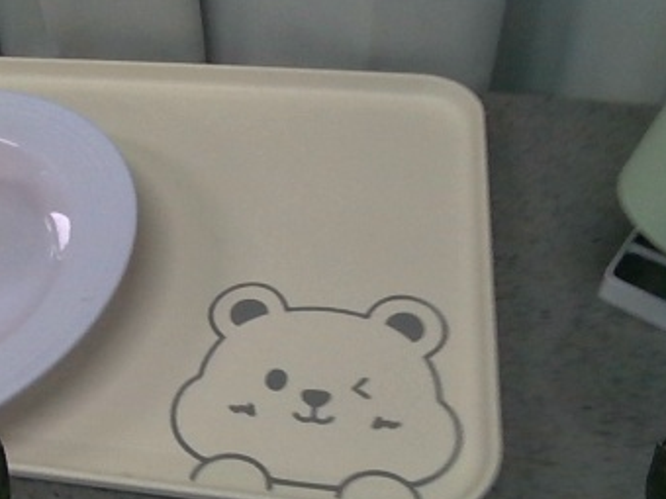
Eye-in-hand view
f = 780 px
The surface at (151, 396) is at a depth of 31.8 cm.
The image puts the surface at (261, 136) at a depth of 43.8 cm.
From the surface at (232, 177) to the surface at (151, 396) it is 14.1 cm.
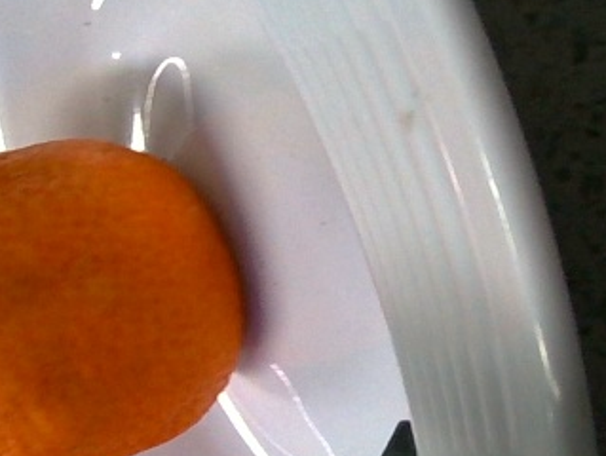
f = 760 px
The surface at (259, 289) is at a depth of 15.6 cm.
The image puts the surface at (23, 166) at a depth of 14.7 cm.
From the surface at (158, 221) to the surface at (23, 166) it is 2.7 cm.
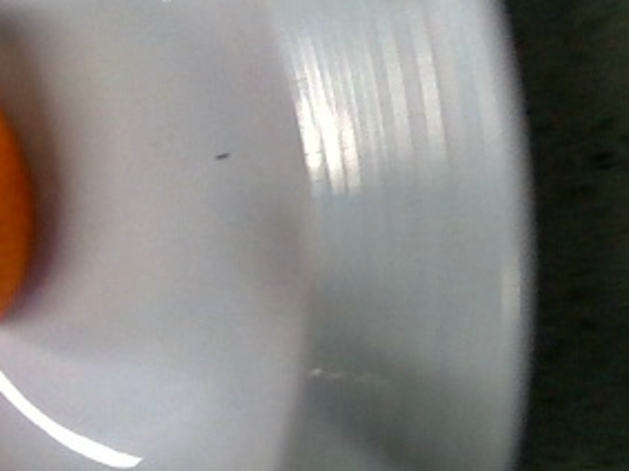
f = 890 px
The surface at (256, 261) is at a depth of 14.7 cm.
The image puts the surface at (587, 232) at a depth of 11.8 cm.
From the surface at (58, 298) to the surface at (190, 376) it is 3.7 cm.
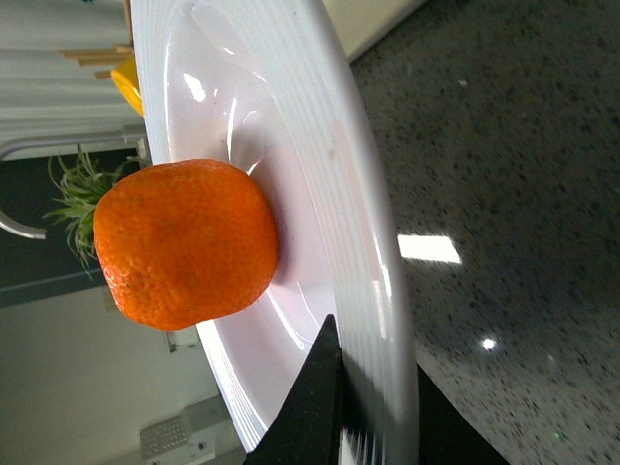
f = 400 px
The surface at (272, 392) is at a depth of 17.9 cm.
The image puts the surface at (335, 327) at a depth of 9.3 cm.
From the surface at (419, 77) to the surface at (543, 97) it is 6.2 cm.
